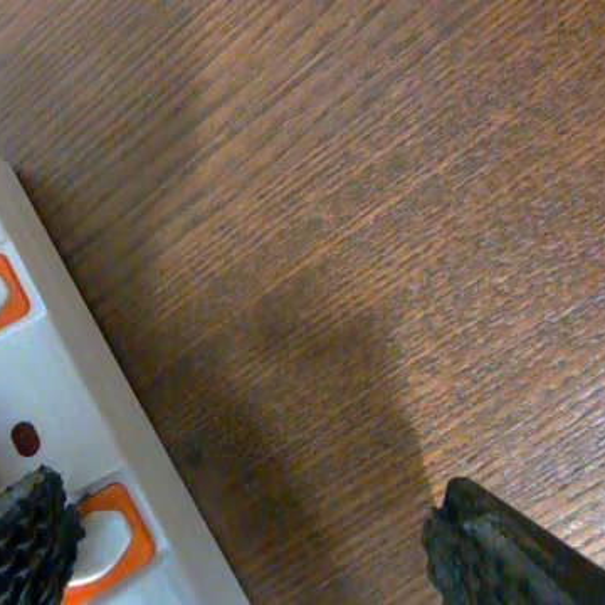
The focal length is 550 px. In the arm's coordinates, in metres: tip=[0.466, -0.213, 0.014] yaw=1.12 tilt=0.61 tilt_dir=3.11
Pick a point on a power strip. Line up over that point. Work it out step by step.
Power strip: at (44, 400)
Spot straight below the gripper: (285, 477)
Offset right in the image: about -0.041 m
Offset up in the image: about 0.016 m
Image right, in the arm's axes = (cos(yaw), sin(yaw)) = (cos(1.12), sin(1.12)) = (0.436, 0.900)
Image up, in the arm's axes = (-sin(yaw), cos(yaw)) = (-0.900, 0.436)
Move = offset right * image right + offset up * image up = -0.041 * (0.436, 0.900) + 0.016 * (-0.900, 0.436) = (-0.032, -0.030) m
New position = tip + move = (0.466, -0.213) + (-0.032, -0.030) = (0.434, -0.243) m
Distance to move = sqrt((-0.032)^2 + (-0.030)^2) = 0.044 m
Lined up before the move (within 0.02 m)? 0.044 >= 0.02, so no
